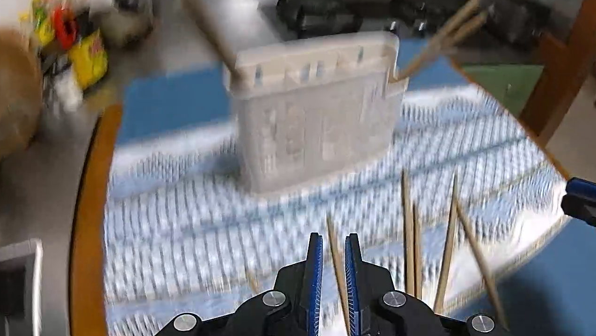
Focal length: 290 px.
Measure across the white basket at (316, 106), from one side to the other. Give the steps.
Physical span: about 15.0 cm
Edges: (309, 39), (332, 173)
Span in pixels = sqrt((332 - 309)^2 + (173 - 39)^2) = 136 px
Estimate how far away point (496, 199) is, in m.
0.353
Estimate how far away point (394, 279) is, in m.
0.273
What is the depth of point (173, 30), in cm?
68.4
